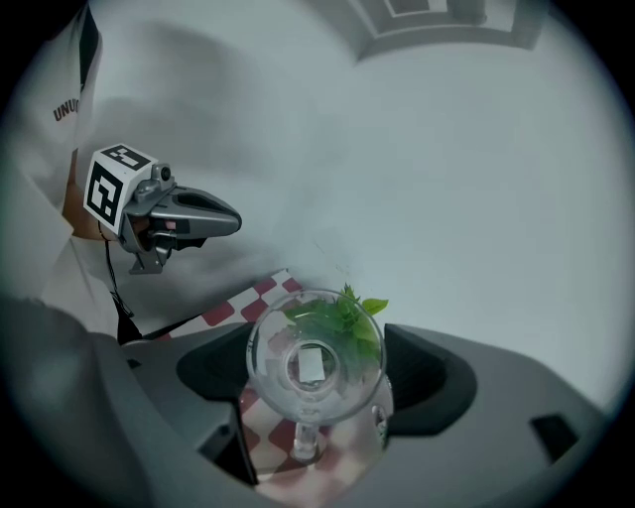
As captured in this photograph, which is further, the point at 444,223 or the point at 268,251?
the point at 268,251

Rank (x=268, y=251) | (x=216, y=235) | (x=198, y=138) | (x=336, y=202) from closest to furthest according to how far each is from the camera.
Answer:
(x=216, y=235)
(x=198, y=138)
(x=336, y=202)
(x=268, y=251)

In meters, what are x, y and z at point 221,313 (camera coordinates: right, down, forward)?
(-0.252, 0.162, 0.338)

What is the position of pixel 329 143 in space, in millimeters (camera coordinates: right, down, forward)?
(43, -389, 469)

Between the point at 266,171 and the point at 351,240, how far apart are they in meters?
0.393

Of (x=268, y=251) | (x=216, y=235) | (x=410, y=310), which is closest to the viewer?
(x=216, y=235)

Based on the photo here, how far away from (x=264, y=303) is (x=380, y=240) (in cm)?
39.9

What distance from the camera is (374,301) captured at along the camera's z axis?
0.219 metres

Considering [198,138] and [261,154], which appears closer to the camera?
[198,138]

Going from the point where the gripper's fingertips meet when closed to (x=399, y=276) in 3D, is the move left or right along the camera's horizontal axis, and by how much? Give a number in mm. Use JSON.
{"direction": "right", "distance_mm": 252}

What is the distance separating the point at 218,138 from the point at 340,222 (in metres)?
0.458

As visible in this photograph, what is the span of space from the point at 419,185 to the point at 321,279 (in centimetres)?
45.2

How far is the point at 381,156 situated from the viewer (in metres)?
0.383

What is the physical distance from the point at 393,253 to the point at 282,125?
1.813 feet

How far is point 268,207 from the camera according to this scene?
599mm

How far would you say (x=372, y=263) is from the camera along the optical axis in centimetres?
46.0

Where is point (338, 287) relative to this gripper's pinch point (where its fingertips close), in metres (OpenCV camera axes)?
(0.084, 0.079, 0.433)

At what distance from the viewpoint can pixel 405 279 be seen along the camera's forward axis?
15.88 inches

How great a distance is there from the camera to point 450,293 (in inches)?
12.84

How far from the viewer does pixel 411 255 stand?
1.262 ft

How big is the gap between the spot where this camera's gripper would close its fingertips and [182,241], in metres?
0.204

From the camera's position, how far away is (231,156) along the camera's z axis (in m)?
0.373

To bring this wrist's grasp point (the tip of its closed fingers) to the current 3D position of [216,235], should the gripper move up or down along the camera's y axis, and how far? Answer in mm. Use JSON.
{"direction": "up", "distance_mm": 71}

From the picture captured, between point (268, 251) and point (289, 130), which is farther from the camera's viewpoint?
point (268, 251)

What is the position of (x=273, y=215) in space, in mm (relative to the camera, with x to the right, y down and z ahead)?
(-199, -160, 645)

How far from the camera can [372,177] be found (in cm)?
41.4

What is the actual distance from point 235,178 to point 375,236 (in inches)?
19.19
